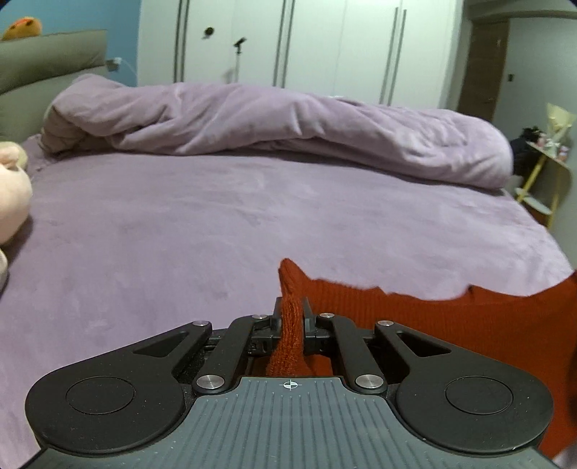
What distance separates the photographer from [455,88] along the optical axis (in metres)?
2.680

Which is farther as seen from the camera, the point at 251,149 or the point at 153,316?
the point at 251,149

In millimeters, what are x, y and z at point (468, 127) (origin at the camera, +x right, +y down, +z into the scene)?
(607, -372, 700)

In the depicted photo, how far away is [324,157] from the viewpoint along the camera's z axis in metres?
0.706

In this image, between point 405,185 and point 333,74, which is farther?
point 333,74

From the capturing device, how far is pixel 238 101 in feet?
2.113

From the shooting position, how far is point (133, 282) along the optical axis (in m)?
0.293

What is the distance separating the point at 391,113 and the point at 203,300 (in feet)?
2.328

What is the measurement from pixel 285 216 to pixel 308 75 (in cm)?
164.9

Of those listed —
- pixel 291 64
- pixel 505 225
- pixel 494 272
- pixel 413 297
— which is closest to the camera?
pixel 413 297

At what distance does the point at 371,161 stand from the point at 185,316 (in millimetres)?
597

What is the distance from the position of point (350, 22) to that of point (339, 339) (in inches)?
80.65

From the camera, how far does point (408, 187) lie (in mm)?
609

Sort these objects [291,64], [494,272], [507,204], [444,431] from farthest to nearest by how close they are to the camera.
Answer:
[291,64]
[507,204]
[494,272]
[444,431]

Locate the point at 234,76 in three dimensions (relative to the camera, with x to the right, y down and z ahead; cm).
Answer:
(-39.1, -117.4, 168.6)

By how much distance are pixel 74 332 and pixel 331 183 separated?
21.20 inches

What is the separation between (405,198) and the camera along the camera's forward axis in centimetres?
55.9

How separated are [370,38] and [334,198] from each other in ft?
5.517

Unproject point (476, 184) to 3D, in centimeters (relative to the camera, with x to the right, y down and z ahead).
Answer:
(58.7, -16.6, 67.8)

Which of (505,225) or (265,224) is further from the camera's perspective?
(505,225)

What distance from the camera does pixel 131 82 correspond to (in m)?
1.611

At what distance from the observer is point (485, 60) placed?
2.030 m

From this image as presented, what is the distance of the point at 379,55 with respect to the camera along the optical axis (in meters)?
1.505
